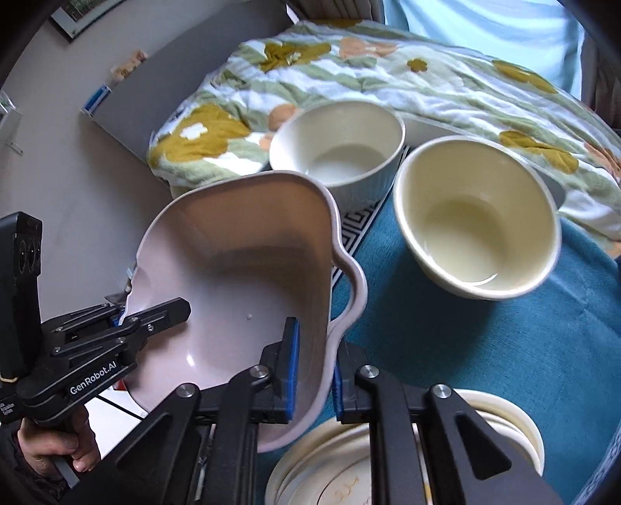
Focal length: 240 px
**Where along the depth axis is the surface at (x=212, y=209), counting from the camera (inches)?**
Estimated at 6.2 in.

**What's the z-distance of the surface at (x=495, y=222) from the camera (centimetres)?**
It's about 14.2 cm away.

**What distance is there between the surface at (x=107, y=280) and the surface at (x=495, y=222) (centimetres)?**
It's about 126.2 cm.

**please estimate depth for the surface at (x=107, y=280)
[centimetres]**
79.6 cm.

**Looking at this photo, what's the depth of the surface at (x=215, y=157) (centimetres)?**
The depth is 50.2 cm.

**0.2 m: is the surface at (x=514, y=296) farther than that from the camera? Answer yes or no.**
No

